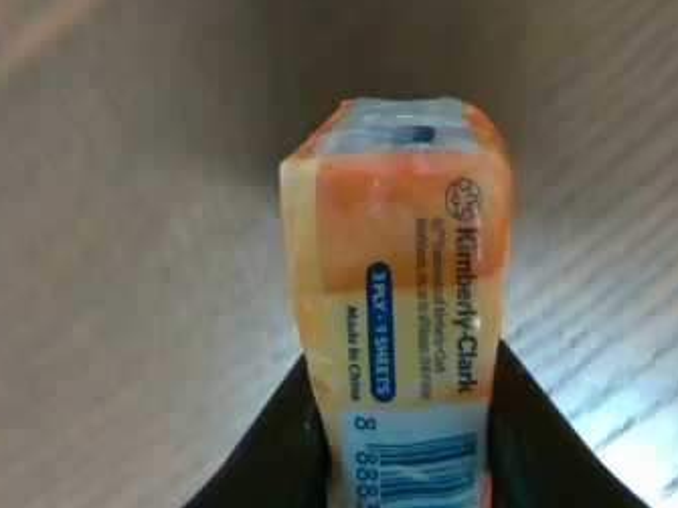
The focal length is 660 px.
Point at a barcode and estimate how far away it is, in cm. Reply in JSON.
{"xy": [426, 468], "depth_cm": 7.2}
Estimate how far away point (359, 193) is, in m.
0.067
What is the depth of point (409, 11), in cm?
14.2
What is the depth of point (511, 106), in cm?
14.1
